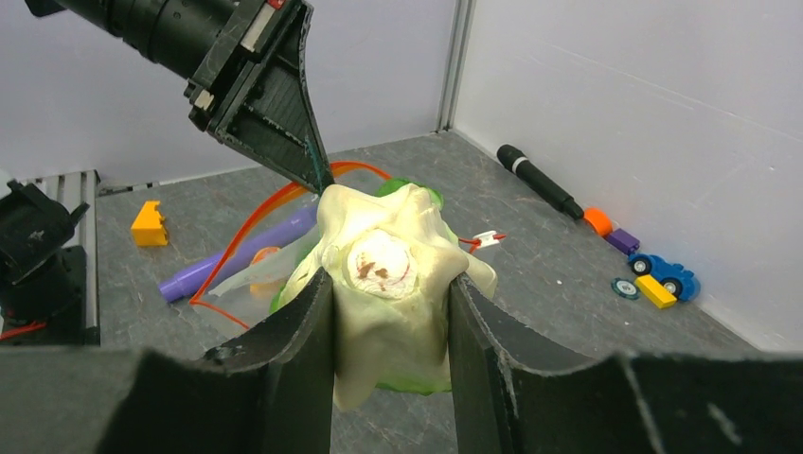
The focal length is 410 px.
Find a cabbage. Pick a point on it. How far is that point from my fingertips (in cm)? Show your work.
Where the fingertips would meet: at (395, 274), depth ≈ 15.0 cm
Cabbage: at (391, 257), depth ≈ 12.4 cm
Forward = object depth − fingertip depth = 12.4 − 15.0 = -2.6 cm
Right of the fingertips ≈ -0.1 cm
Down from the fingertips ≈ -0.8 cm
Total distance = √(forward² + right² + down²) = √((-2.6)² + (-0.1)² + (-0.8)²) = 2.7 cm
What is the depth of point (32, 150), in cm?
63.2
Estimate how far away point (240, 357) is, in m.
0.070
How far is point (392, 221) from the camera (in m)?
0.133
